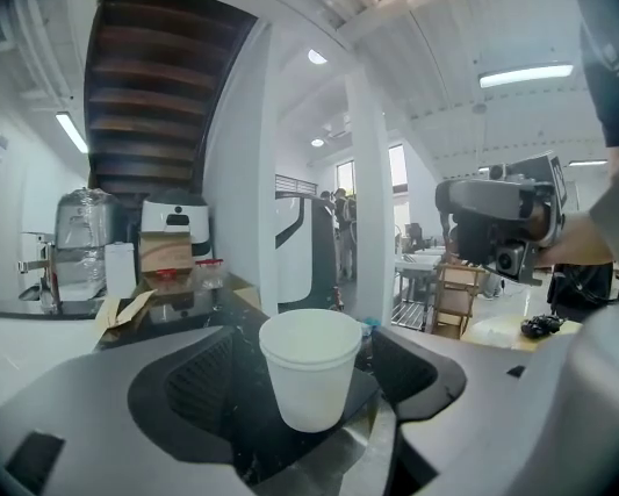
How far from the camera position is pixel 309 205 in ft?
4.312

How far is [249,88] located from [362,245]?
1.429 metres

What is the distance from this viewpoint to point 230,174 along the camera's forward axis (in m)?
1.111

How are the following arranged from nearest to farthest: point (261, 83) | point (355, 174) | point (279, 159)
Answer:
1. point (261, 83)
2. point (355, 174)
3. point (279, 159)

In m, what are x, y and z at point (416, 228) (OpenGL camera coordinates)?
(3.273, 0.585, -4.892)

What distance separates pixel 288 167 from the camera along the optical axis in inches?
275.51

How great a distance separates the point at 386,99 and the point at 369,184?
140.5cm

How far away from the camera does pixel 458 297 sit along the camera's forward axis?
3.904 feet

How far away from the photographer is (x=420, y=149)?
8.972 feet

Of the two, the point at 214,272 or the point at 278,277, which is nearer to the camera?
the point at 214,272

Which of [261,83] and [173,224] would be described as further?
[173,224]

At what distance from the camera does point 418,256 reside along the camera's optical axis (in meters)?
1.705

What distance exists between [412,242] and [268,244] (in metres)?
5.356

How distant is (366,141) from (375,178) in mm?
335

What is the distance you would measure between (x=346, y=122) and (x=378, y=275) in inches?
231.17

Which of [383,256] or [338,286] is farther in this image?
[338,286]

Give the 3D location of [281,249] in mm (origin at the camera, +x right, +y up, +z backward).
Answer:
(-191, -9, -1193)

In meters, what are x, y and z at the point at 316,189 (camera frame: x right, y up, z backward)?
(0.339, 2.806, -8.195)

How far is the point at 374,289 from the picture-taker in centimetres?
129.4

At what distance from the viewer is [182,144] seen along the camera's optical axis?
1.482 metres

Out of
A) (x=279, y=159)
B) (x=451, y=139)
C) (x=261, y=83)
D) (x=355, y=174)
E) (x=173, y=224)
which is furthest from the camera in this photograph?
(x=279, y=159)

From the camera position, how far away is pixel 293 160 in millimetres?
7132

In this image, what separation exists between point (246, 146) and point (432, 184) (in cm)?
605.5
